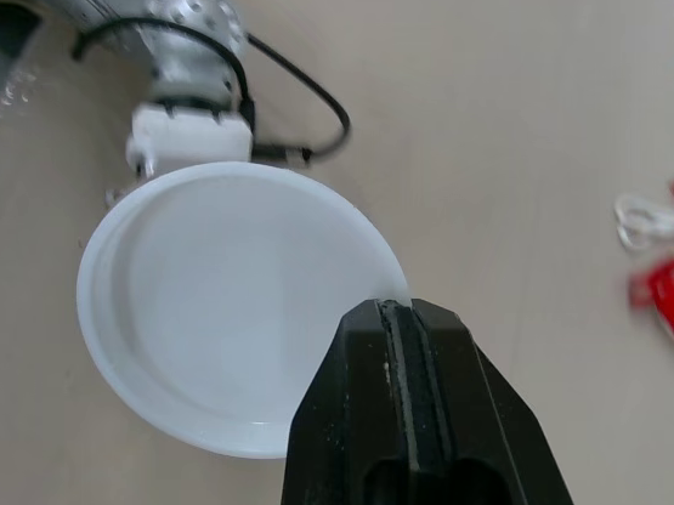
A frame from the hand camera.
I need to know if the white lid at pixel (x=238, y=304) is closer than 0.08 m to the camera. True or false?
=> False.
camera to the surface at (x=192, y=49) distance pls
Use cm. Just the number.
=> 25.8
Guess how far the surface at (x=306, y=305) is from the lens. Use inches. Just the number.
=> 4.3
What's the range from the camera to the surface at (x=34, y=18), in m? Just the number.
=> 0.306
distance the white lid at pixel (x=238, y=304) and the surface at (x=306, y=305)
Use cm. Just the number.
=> 1.6
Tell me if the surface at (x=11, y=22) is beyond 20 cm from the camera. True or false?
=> True.
